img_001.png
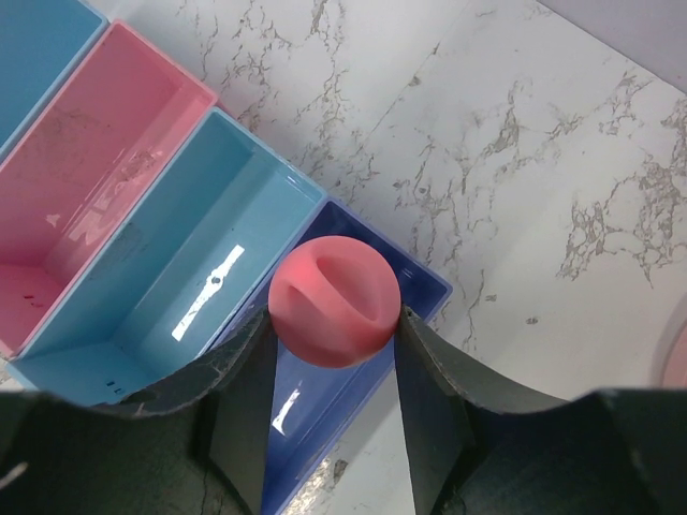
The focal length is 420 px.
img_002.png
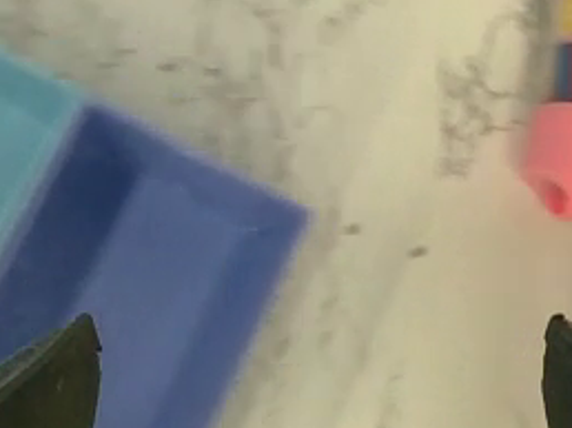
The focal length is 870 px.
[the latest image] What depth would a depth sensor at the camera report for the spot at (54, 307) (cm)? 30.3 cm
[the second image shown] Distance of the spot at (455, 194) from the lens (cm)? 34.9 cm
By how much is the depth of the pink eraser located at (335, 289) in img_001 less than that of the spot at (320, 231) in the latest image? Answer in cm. 20.8 cm
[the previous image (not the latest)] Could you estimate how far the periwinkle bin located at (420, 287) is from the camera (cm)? 22.4 cm
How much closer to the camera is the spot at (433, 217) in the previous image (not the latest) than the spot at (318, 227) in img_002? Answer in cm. 6.5 cm
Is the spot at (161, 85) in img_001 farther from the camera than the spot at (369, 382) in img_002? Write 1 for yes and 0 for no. 0
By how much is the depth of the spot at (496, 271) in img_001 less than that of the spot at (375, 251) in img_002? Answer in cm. 7.6 cm
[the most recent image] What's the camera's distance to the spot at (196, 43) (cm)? 32.9 cm
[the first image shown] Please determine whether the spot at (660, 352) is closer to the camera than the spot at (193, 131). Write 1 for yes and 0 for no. 0
